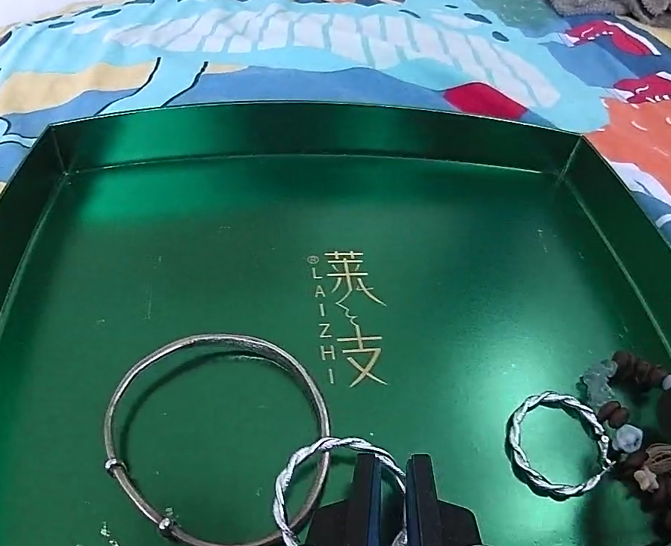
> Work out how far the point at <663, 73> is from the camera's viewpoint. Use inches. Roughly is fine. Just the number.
15
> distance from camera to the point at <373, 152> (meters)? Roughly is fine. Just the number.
0.24
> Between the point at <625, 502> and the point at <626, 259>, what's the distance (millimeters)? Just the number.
132
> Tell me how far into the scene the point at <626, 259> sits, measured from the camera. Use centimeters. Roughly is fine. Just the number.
20
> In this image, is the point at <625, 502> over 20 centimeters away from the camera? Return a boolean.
False
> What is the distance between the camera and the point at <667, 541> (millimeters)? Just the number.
109
